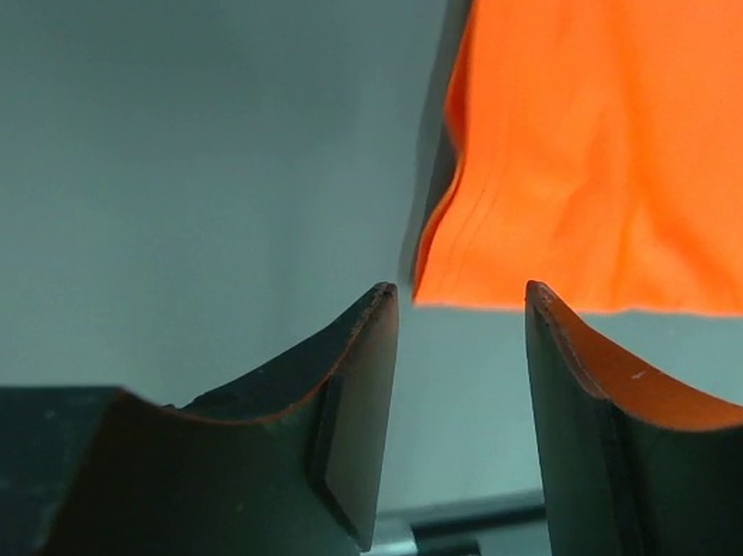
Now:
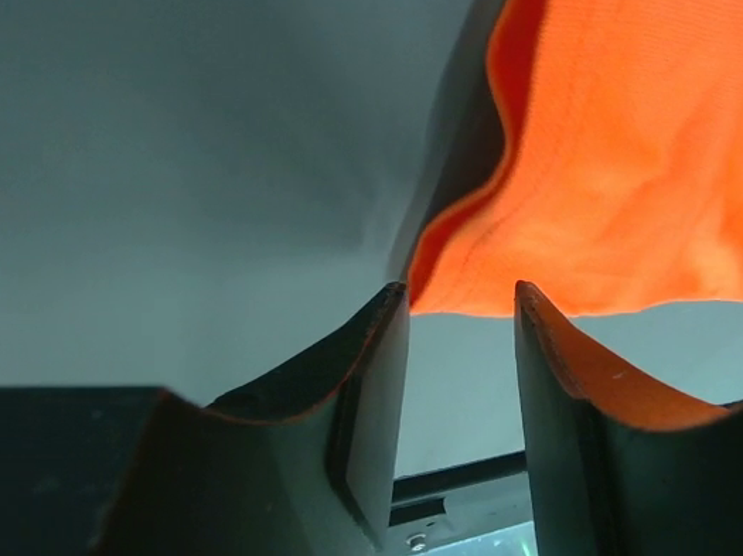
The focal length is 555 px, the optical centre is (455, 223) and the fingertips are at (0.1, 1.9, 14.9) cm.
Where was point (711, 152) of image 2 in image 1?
[617, 165]
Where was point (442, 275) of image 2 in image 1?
[435, 267]
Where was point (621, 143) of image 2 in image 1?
[545, 155]
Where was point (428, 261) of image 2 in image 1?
[424, 257]
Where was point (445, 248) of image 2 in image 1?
[433, 243]
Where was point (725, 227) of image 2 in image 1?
[660, 236]
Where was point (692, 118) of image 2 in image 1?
[595, 138]
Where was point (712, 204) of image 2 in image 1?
[636, 210]
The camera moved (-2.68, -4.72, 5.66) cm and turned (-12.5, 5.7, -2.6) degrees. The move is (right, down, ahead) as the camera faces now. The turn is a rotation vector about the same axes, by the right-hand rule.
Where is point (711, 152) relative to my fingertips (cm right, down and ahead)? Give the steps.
Same point in image 1: (617, 165)
Lens distortion: small
Without the rotation = (617, 165) rotated by (12.5, -5.7, 2.6) degrees = (570, 47)
Shift in x = 570 - 711 = -141 px
Pixels from centre = 570 - 455 = 115 px
Depth = (focal length * move right - pixels from centre * move ahead) / shift = (555 * (-2.68) - 115 * 5.66) / (-141) = (-1487.4 - 650.9) / (-141) = -2138.3 / (-141) = 15.2 cm
Right of the camera = (x - centre x) * depth / focal length = (711 - 455) * 15.2 / 555 = 7.0 cm
Down from the camera = (y - centre y) * depth / focal length = (152 - 223) * 15.2 / 555 = -1.9 cm
Offset = (right, down, depth) - fingertips = (7.0, -1.9, 15.2) - (0.1, 1.9, 14.9) = (6.9, -3.8, 0.3) cm
Would the fingertips close on that exact spot? no
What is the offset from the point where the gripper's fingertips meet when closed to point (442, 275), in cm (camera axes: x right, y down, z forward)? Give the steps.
Same point in image 1: (435, 267)
Lens distortion: small
Without the rotation = (435, 267) rotated by (12.5, -5.7, 2.6) degrees = (380, 143)
Shift in y = 143 - 275 = -132 px
Pixels from centre = 143 - 223 = -80 px
Depth = (focal length * move down - pixels from centre * move ahead) / shift = (555 * (-4.72) - (-80) * 5.66) / (-132) = (-2619.6 - (-452.8)) / (-132) = -2166.8 / (-132) = 16.4 cm
Right of the camera = (x - centre x) * depth / focal length = (442 - 455) * 16.4 / 555 = -0.4 cm
Down from the camera = (y - centre y) * depth / focal length = (275 - 223) * 16.4 / 555 = 1.5 cm
Offset = (right, down, depth) - fingertips = (-0.4, 1.5, 16.4) - (0.1, 1.9, 14.9) = (-0.5, -0.4, 1.5) cm
Would the fingertips close on that exact spot? maybe
